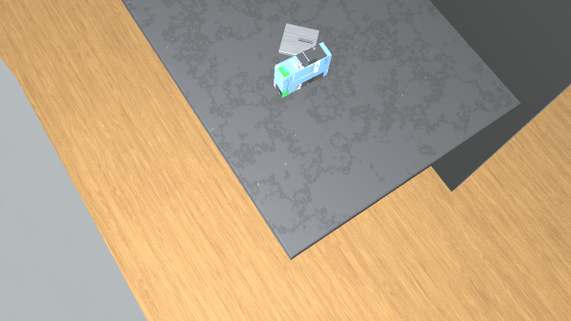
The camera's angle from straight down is 19°.
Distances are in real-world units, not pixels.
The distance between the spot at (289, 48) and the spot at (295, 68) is 10 cm.
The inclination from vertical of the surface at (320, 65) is 1°.
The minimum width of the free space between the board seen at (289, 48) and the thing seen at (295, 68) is 1 cm.
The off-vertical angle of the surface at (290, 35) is 90°.
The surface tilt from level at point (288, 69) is 1°.
